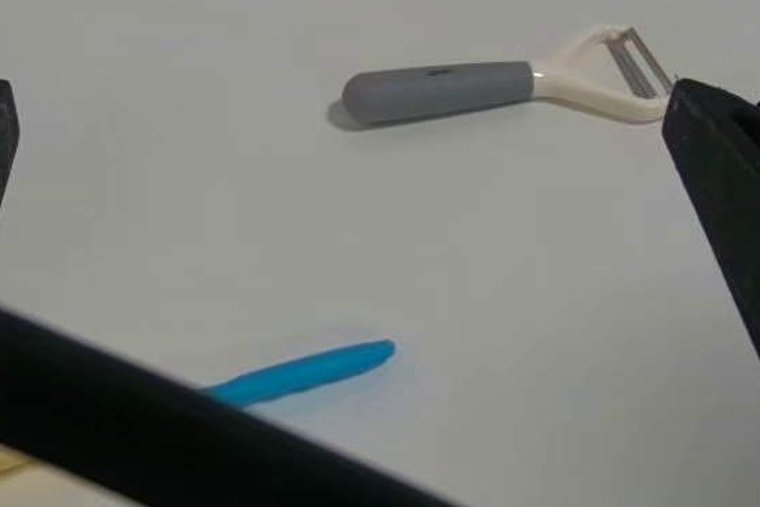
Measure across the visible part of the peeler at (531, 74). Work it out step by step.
True size ≈ 14.0 cm
Endpoints: (352, 76), (666, 73)
Apparent size = sqrt((666 - 352)^2 + (76 - 73)^2) = 314 px
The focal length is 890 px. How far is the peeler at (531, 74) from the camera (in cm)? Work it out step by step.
Distance = focal length * true size / apparent size = 890 * 14.0 / 314 = 39.7 cm
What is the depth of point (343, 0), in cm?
48.3
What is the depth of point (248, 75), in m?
0.448
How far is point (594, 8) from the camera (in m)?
0.443
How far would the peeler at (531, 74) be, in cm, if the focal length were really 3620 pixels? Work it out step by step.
Distance = focal length * true size / apparent size = 3620 * 14.0 / 314 = 161.4 cm
